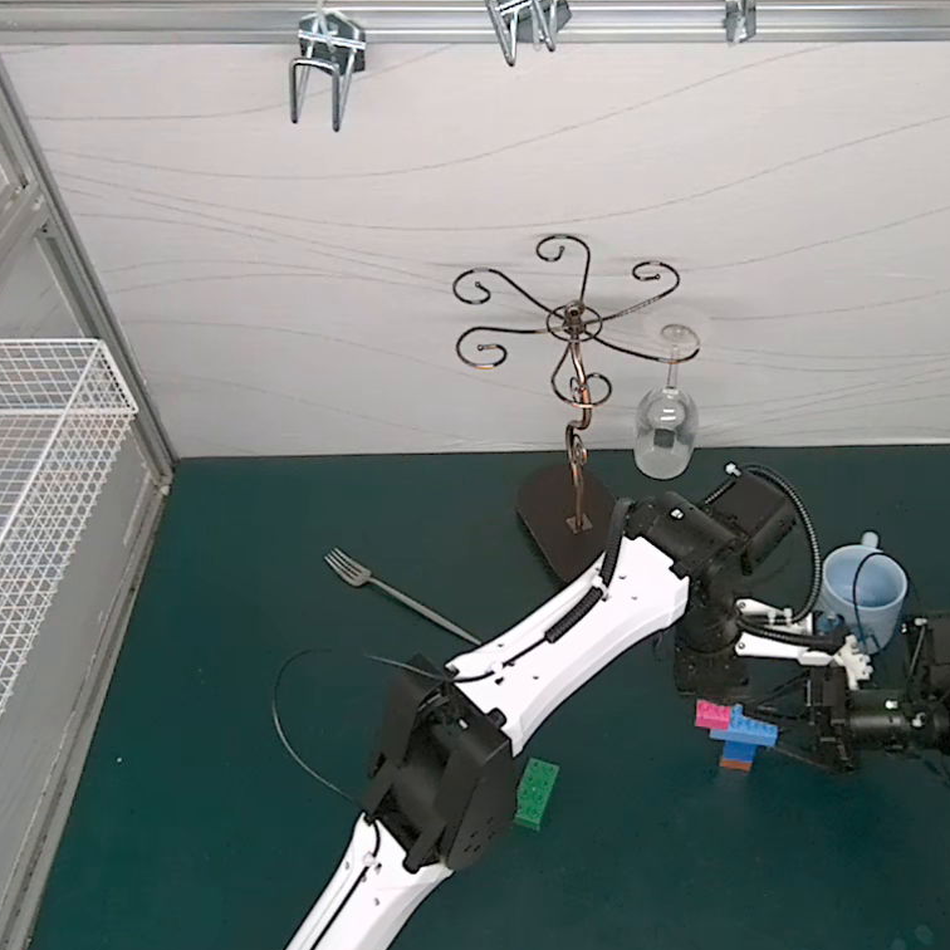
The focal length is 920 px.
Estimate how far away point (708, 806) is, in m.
0.943
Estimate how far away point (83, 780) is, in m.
0.949
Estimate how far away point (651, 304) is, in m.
0.912
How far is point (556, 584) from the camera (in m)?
1.116
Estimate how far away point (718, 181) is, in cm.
96.4
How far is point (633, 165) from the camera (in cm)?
92.6
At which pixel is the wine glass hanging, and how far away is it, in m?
(667, 429), 1.003 m
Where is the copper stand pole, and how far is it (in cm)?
(574, 328), 91.6 cm
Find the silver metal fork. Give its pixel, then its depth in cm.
(348, 568), 113.3 cm
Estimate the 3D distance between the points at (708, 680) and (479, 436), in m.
0.585
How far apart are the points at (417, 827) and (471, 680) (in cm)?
10.7
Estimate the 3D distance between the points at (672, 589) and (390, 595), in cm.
54.5
